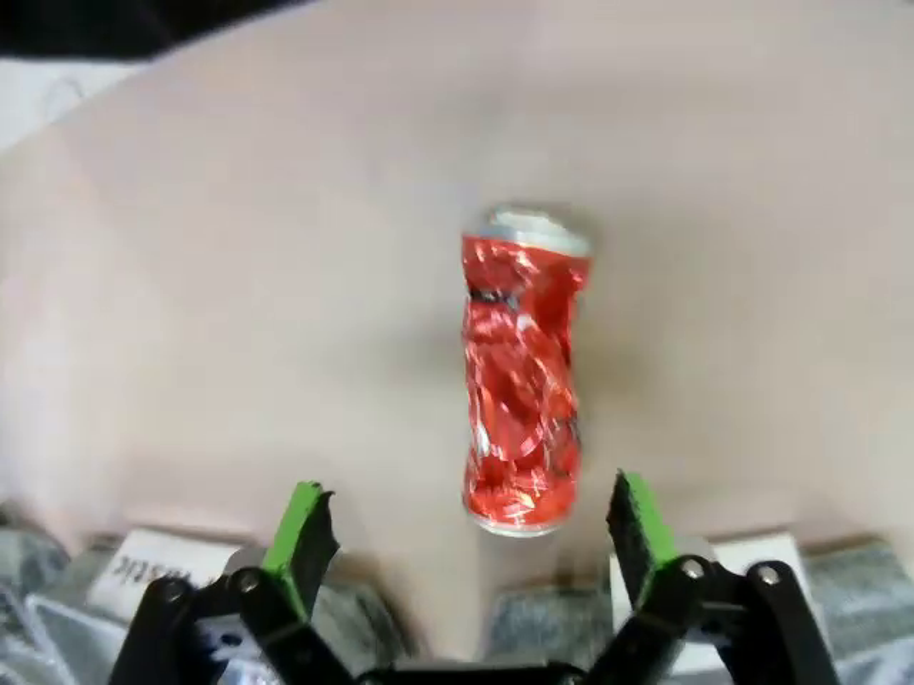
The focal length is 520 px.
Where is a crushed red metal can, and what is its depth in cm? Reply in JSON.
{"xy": [524, 263], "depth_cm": 18.3}
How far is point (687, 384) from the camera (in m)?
0.230
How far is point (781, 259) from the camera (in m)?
0.206
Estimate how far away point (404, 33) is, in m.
0.206
